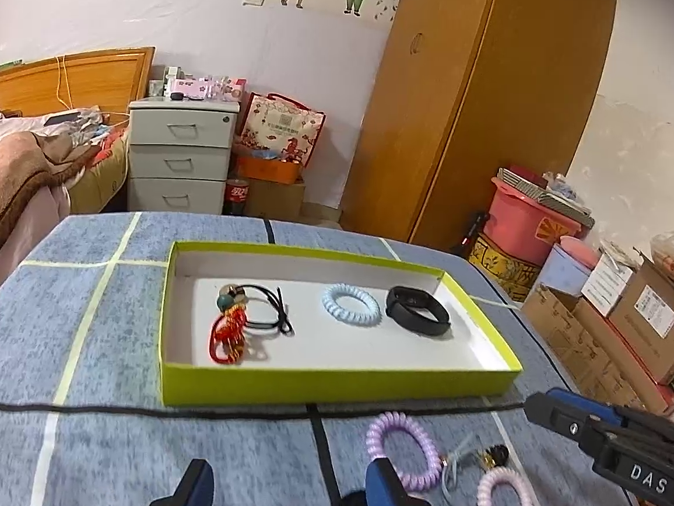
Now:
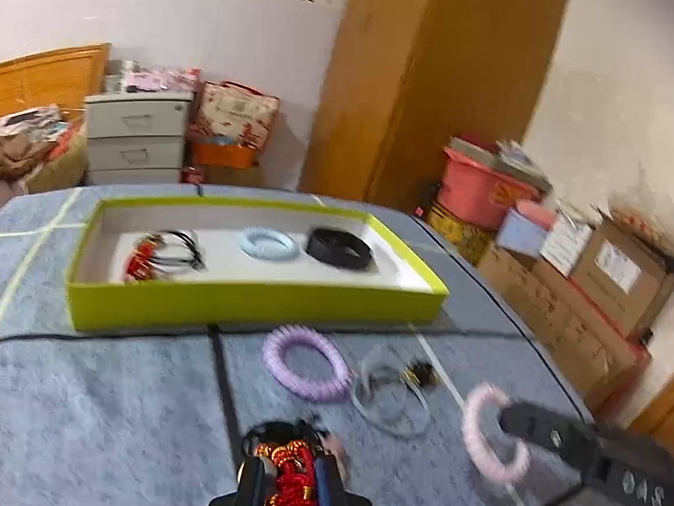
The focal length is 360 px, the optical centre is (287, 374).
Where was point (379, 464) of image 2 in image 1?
out of view
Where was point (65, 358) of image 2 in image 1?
[161, 441]
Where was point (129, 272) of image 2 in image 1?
[219, 338]
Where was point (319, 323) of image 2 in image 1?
[409, 403]
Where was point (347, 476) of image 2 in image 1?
out of view
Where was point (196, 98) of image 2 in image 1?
[242, 109]
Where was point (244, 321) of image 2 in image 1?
[341, 402]
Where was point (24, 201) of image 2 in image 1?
[79, 224]
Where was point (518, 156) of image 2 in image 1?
[563, 189]
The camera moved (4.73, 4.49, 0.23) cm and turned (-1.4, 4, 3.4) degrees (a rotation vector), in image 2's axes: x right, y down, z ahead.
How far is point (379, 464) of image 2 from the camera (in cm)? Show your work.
Match in image 1: out of view, so can't triangulate
Depth by eye: about 17.6 cm
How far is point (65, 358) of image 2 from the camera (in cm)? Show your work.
Match in image 1: (161, 441)
Lens distortion: too large to triangulate
Depth by eye: about 17.6 cm
